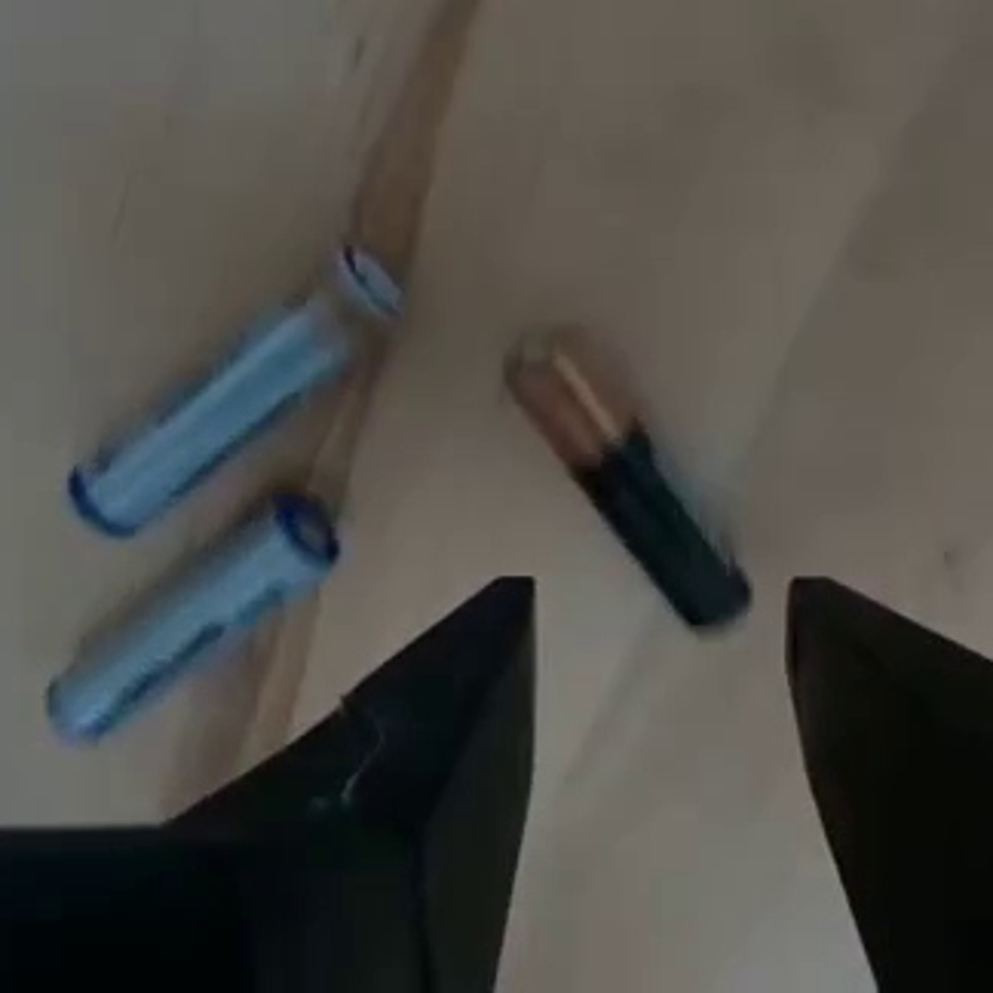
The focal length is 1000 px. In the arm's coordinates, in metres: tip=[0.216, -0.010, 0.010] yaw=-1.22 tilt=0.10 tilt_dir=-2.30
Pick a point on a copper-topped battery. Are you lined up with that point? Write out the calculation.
Copper-topped battery: pixel (626, 479)
Where the gripper would land: (639, 541)
Gap right in the picture ~ -0.002 m
Gap up in the picture ~ 0.008 m
Picture right, in the arm's axes = (cos(yaw), sin(yaw)) = (cos(-1.22), sin(-1.22)) = (0.344, -0.939)
Picture up, in the arm's axes = (-sin(yaw), cos(yaw)) = (0.939, 0.344)
Move = gap right * picture right + gap up * picture up = -0.002 * (0.344, -0.939) + 0.008 * (0.939, 0.344) = (0.007, 0.005) m
Goal = tip + move = (0.216, -0.010) + (0.007, 0.005) = (0.223, -0.005) m
Distance to move = sqrt(0.007**2 + 0.005**2) = 0.009 m
Lined up (within 0.02 m)? 0.009 < 0.02, so yes
